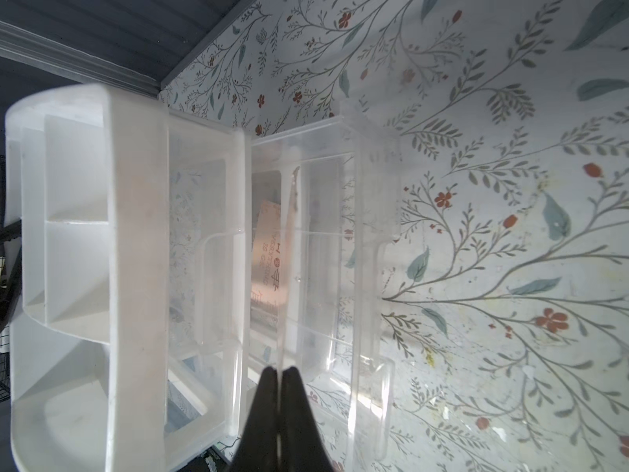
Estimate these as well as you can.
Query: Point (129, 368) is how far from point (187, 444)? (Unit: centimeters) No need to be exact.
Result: Roughly 9 centimeters.
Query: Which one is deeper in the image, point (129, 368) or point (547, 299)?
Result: Point (547, 299).
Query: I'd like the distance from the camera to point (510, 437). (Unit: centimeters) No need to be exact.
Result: Roughly 22 centimeters.
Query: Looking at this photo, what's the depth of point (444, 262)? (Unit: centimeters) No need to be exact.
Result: Roughly 24 centimeters.
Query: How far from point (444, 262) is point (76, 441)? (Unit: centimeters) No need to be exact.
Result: Roughly 31 centimeters.
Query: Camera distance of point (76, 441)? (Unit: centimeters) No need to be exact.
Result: Roughly 17 centimeters.
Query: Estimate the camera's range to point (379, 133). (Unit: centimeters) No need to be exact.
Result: Roughly 27 centimeters.
